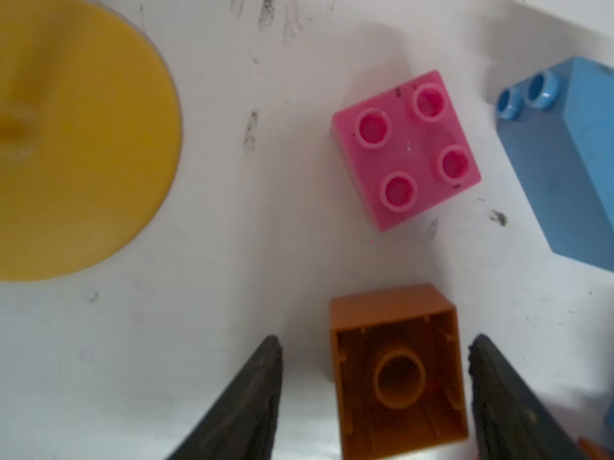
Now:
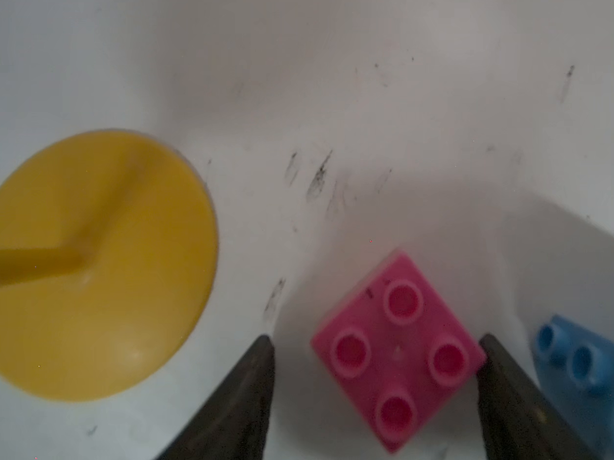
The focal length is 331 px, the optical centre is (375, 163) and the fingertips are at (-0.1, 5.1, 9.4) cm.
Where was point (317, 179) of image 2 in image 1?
[266, 7]
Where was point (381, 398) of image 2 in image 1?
[394, 173]
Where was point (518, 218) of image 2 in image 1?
[465, 12]
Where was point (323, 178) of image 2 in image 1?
[272, 4]
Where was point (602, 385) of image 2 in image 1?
[554, 96]
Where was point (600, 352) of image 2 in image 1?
[550, 72]
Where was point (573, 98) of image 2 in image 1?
out of view
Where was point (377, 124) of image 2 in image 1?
out of view
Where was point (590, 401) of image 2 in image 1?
[546, 116]
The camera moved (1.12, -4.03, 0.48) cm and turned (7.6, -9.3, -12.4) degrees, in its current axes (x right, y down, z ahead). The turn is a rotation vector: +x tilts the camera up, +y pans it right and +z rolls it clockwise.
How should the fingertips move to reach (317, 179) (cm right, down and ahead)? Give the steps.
Same point in image 1: (266, 7)
Lens distortion: small
Corrected for the turn = (266, 7) rotated by (-7.6, 9.3, 12.4) degrees = (355, 49)
Disparity in y = 49 − 179 = -130 px
Pixels from centre = 49 − 163 = -114 px
Depth = (focal length × move down − pixels from centre × move ahead) / disparity = (331 × (-4.03) − (-114) × 0.48) / (-130) = (-1333.93 − (-54.72)) / (-130) = -1279.21 / (-130) = 9.8 cm
Right of the camera = (x − centre x) × depth / focal length = (317 − 375) × 9.8 / 331 = -1.7 cm
Down from the camera = (y − centre y) × depth / focal length = (179 − 163) × 9.8 / 331 = 0.5 cm
Offset = (right, down, depth) − fingertips = (-1.7, 0.5, 9.8) − (-0.1, 5.1, 9.4) = (-1.6, -4.6, 0.4) cm
Between the fingers? no
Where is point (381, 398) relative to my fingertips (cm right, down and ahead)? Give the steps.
Same point in image 1: (394, 173)
Lens distortion: small, but non-square pixels can throw off triangulation
Estimated depth ≈ 7.8 cm
Right of the camera ≈ 0.2 cm
Down from the camera ≈ 5.2 cm
Offset = (right, down, depth) − fingertips = (0.2, 5.2, 7.8) − (-0.1, 5.1, 9.4) = (0.3, 0.1, -1.6) cm
Between the fingers? yes
